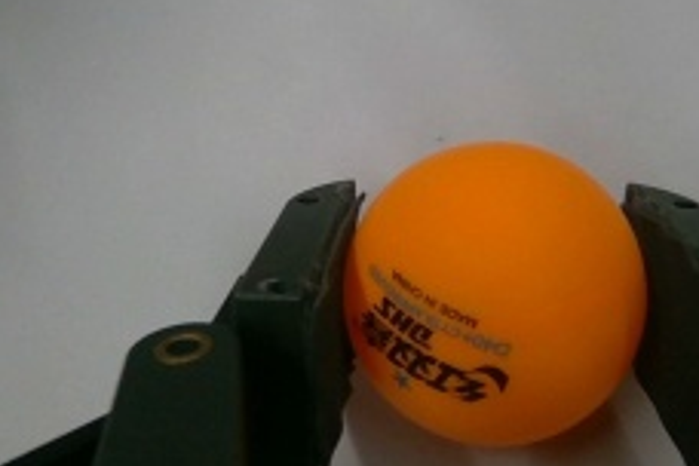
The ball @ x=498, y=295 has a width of 33 mm.
